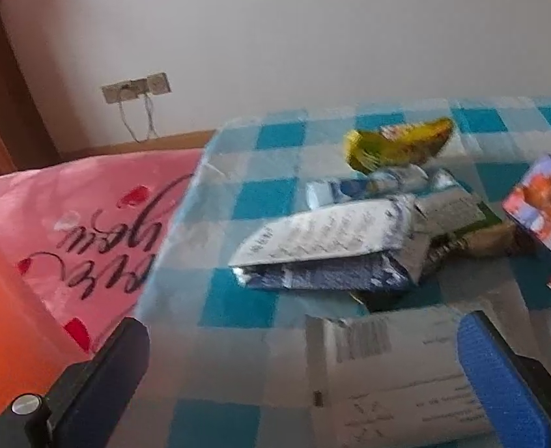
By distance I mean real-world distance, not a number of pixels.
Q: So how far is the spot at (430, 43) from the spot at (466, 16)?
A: 6.8 in.
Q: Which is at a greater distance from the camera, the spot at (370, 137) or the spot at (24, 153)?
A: The spot at (24, 153).
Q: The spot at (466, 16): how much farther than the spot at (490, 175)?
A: 32.8 in.
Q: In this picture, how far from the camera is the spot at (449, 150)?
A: 14.5 in.
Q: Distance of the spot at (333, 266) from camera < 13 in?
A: Yes.
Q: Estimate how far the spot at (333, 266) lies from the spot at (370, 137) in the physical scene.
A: 4.7 in.
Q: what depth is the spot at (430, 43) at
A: 49.8 in.
